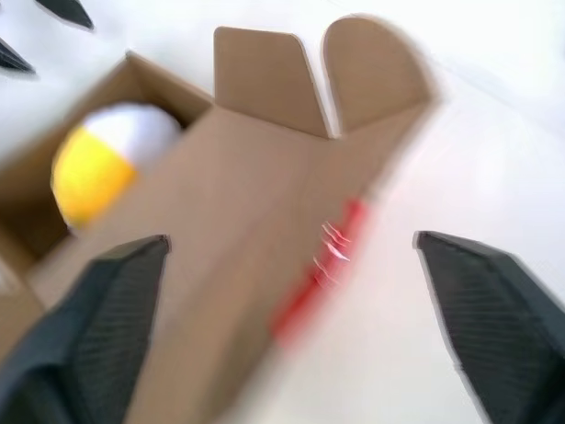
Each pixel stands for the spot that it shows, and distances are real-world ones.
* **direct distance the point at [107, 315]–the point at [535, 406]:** 2.9in
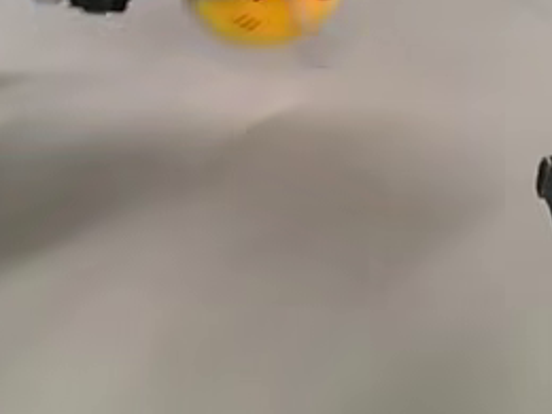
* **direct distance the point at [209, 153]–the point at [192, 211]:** 1.8in
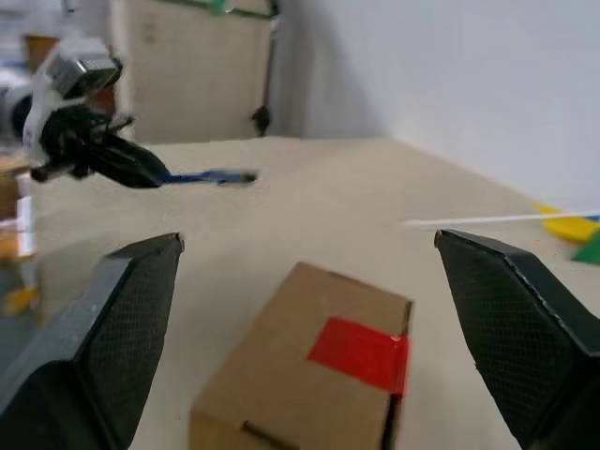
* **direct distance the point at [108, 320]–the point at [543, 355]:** 2.9in
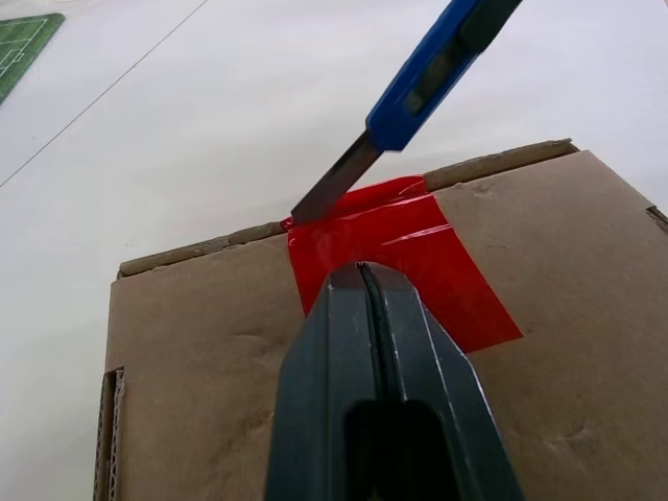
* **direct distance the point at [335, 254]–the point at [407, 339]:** 2.0in
